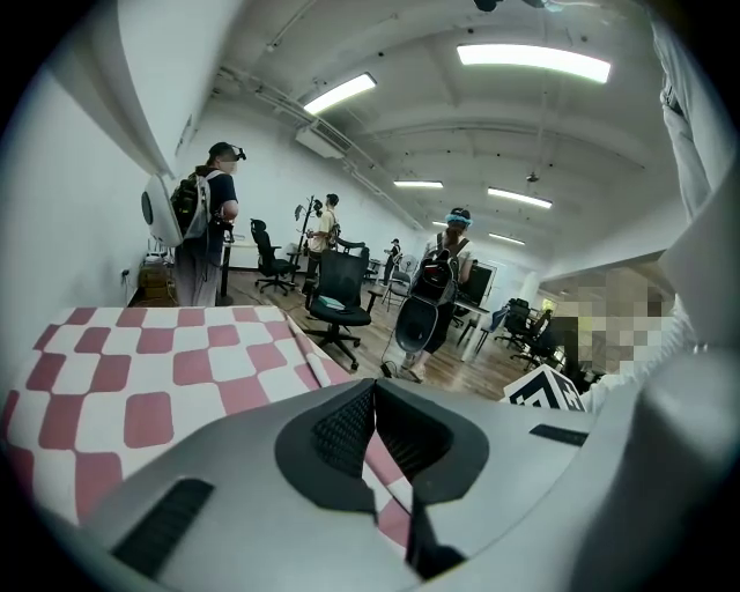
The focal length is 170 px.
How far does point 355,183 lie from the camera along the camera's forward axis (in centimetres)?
426.7

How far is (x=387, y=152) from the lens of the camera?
11.781 ft

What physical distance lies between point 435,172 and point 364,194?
2049 millimetres

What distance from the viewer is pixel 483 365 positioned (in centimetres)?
208.9

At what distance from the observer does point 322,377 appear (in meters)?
0.302

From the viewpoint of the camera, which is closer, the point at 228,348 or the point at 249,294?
the point at 228,348

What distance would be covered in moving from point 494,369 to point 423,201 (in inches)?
234.34

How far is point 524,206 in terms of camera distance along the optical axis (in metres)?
3.621

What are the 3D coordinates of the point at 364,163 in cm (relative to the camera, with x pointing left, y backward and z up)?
(18.0, -380.8, 333.6)

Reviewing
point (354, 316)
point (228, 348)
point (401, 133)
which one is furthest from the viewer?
point (401, 133)

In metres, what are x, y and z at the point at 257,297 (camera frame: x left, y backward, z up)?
(1.586, -2.168, -0.035)

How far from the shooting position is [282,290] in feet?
8.943

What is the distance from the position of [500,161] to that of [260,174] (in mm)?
4691

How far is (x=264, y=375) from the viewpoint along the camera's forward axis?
25.9 centimetres

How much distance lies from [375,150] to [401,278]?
331.9 centimetres

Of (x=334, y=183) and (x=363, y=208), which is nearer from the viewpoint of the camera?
(x=334, y=183)

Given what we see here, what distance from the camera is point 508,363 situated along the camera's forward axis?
2302 mm

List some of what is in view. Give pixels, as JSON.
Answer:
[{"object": "cloth", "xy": [140, 370]}]
